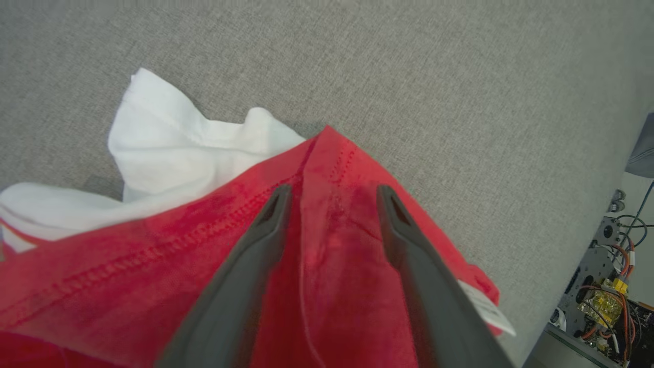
From where this photo was taken, how far away is the spot at pixel (x=463, y=223)? Roughly is fine. Use a full sentence.
The camera sees the spot at pixel (x=463, y=223) at a depth of 160 mm.
Estimate how far the spot at pixel (x=591, y=204) lies from the spot at pixel (x=463, y=223) in the physical scene. Roughly is fine. Use a full sentence.
The real-world distance between the spot at pixel (x=463, y=223) and the spot at pixel (x=591, y=204) is approximately 116 mm.
How far from the spot at pixel (x=405, y=243) is the spot at pixel (x=244, y=26)? Roughly is fine. Use a full sentence.
The real-world distance between the spot at pixel (x=244, y=26) and the spot at pixel (x=405, y=243) is approximately 135 mm.
Does the spot at pixel (x=244, y=26) lie farther from the camera than the spot at pixel (x=591, y=204)? Write 1 for yes and 0 for no.
0
is the spot at pixel (x=414, y=137) closer than 200 mm to the camera
Write 1 for yes and 0 for no.
1
Compared with the spot at pixel (x=405, y=243), is the spot at pixel (x=264, y=157) closer to the camera? Write 1 for yes and 0 for no.
0
